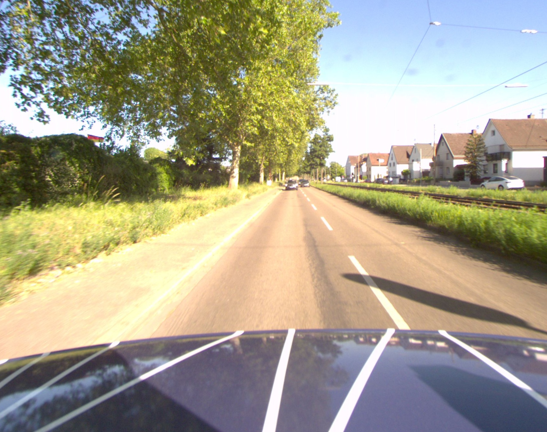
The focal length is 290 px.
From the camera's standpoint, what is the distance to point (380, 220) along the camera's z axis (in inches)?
441

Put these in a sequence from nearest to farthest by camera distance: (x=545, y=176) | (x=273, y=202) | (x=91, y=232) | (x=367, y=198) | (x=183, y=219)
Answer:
1. (x=91, y=232)
2. (x=183, y=219)
3. (x=367, y=198)
4. (x=273, y=202)
5. (x=545, y=176)

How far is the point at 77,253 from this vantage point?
18.0ft

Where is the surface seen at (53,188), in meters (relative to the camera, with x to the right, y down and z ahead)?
(-9.21, -1.21, 12.99)

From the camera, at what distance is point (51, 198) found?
42.2 feet

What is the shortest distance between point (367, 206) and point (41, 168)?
14.9 meters

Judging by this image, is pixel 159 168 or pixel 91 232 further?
pixel 159 168

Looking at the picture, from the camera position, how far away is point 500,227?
19.2ft

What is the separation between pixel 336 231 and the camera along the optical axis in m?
9.23

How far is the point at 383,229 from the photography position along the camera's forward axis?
9.11 m

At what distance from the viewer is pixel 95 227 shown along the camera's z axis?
6458 mm

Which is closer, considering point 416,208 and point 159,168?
point 416,208

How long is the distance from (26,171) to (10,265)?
10038mm

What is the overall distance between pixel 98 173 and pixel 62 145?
2.31m

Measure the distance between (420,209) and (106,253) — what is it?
838 cm

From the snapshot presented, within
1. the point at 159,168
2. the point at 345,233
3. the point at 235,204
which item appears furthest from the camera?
the point at 159,168

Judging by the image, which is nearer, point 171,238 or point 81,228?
point 81,228

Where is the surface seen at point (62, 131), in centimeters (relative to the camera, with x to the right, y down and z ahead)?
(-956, -387, 1366)

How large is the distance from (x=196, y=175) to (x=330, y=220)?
22066mm

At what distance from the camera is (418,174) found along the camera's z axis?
67195 millimetres

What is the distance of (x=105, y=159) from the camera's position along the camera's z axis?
15578 millimetres

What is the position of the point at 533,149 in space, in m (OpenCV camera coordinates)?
(35.95, -9.05, 37.35)

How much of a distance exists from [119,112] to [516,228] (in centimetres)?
1275
